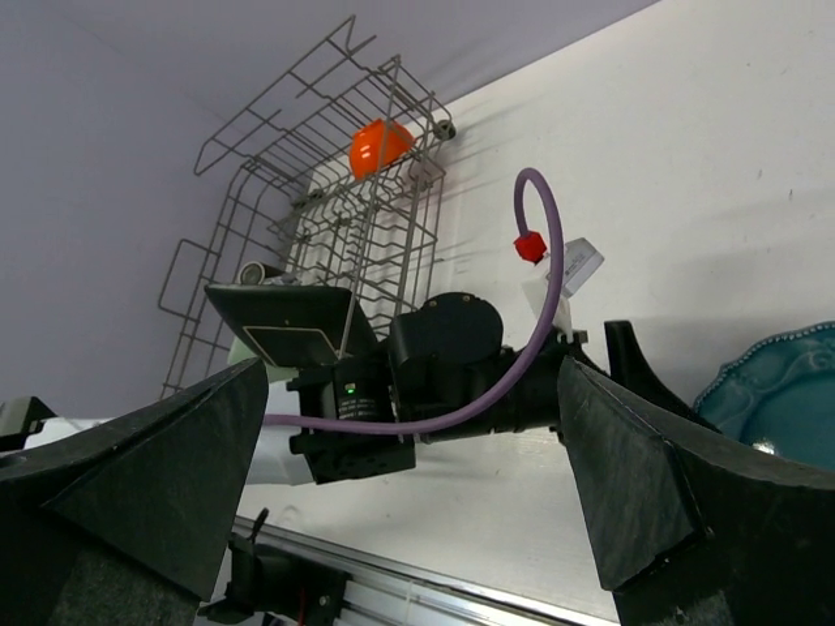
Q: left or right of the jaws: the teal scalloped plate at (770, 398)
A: That's right.
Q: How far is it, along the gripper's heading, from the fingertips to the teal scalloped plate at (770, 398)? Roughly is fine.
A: 0.12m more.
